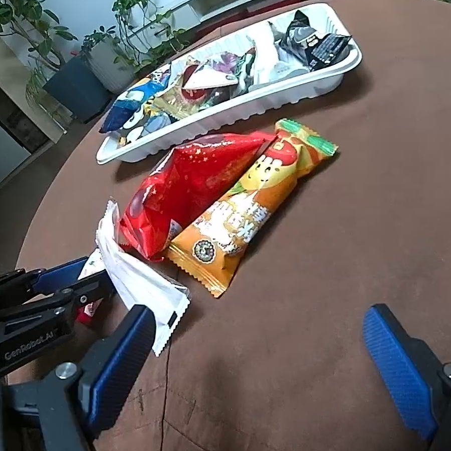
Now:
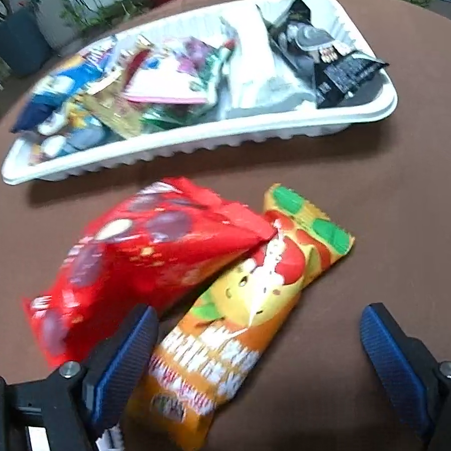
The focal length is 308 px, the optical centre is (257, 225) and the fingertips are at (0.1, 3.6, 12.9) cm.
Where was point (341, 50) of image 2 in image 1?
[319, 36]
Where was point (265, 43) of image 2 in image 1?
[272, 44]
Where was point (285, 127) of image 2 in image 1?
[287, 88]
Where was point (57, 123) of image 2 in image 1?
[136, 118]
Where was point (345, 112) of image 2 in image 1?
[324, 70]
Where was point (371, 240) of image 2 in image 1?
[350, 147]
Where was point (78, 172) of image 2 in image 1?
[153, 149]
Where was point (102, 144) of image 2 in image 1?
[168, 125]
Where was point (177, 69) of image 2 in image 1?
[217, 70]
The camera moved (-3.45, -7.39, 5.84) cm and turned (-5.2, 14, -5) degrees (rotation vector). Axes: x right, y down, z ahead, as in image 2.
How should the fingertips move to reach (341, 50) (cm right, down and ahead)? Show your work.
Same point in image 1: (319, 36)
Lens distortion: too large to triangulate
Depth by eye: about 15.5 cm
Right of the camera: about 4.9 cm
Down from the camera: about -10.3 cm
Offset = (right, down, depth) - fingertips = (4.9, -10.3, 15.5) - (0.1, 3.6, 12.9) = (4.8, -13.9, 2.6) cm
If I closed now, would that point be between the fingertips? no
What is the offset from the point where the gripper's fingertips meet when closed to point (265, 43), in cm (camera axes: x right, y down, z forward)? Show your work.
Same point in image 1: (272, 44)
Lens distortion: too large to triangulate
Depth by eye: about 16.9 cm
Right of the camera: about 0.5 cm
Down from the camera: about -11.4 cm
Offset = (right, down, depth) - fingertips = (0.5, -11.4, 16.9) - (0.1, 3.6, 12.9) = (0.4, -15.0, 4.0) cm
If I closed now, would that point be between the fingertips? no
